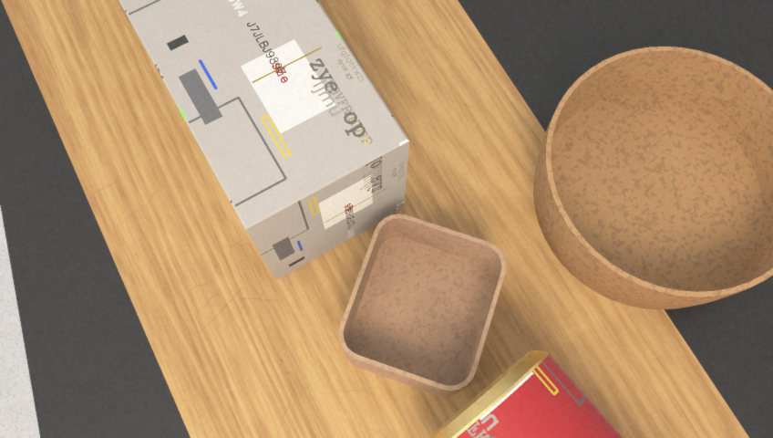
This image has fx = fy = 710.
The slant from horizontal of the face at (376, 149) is 1 degree.
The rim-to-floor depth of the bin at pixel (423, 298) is 1.1 inches.
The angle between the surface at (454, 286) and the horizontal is 0 degrees.
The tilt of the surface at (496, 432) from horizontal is 13 degrees.
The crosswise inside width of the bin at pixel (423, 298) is 2.1 inches.
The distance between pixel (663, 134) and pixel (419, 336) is 6.1 inches.
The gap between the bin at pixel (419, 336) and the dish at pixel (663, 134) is 1.1 inches.
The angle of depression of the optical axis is 72 degrees.
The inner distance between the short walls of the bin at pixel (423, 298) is 2.4 inches.
